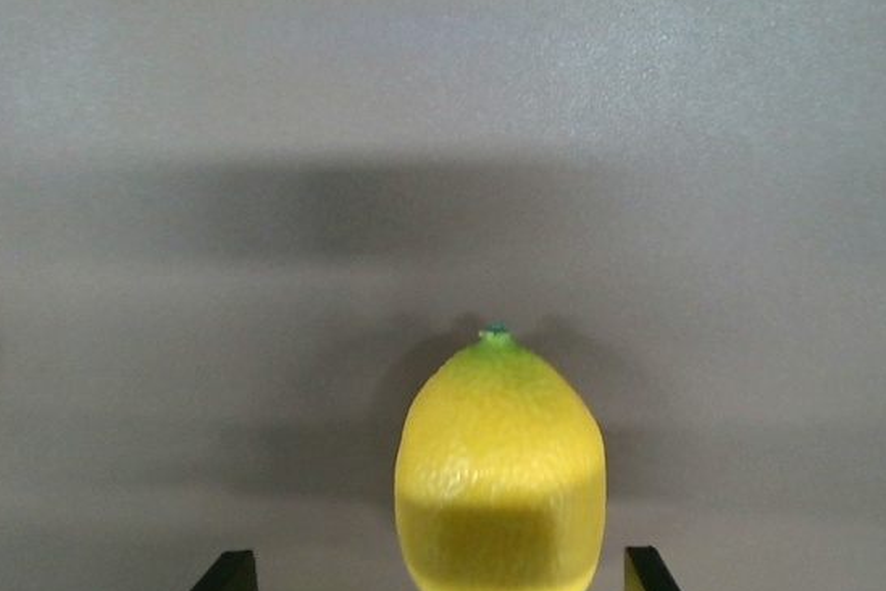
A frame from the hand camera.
- left/right + up/down from the gripper axis to the lemon at x=499, y=480
Give it in metres. Leave out the unit. Use signs: + is right and up.
= [+0.015, +0.022]
